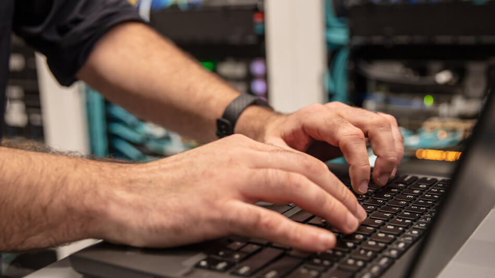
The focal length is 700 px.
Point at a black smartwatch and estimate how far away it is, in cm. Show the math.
Pixel: (235, 113)
Edges: (217, 131), (254, 96)
Apparent span = √((254 − 217)² + (131 − 96)²) = 51 px
True span ≈ 4.8 cm
Distance from the camera = focal length × true span / apparent span = 700 × 4.8 / 51 = 65.9 cm
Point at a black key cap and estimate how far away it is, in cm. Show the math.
Pixel: (214, 264)
Edges: (196, 263), (232, 265)
Apparent span = √((232 − 196)² + (265 − 263)²) = 36 px
True span ≈ 2.1 cm
Distance from the camera = focal length × true span / apparent span = 700 × 2.1 / 36 = 40.8 cm
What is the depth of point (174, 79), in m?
0.694
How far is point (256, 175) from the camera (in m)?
0.434
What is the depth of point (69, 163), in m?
0.475
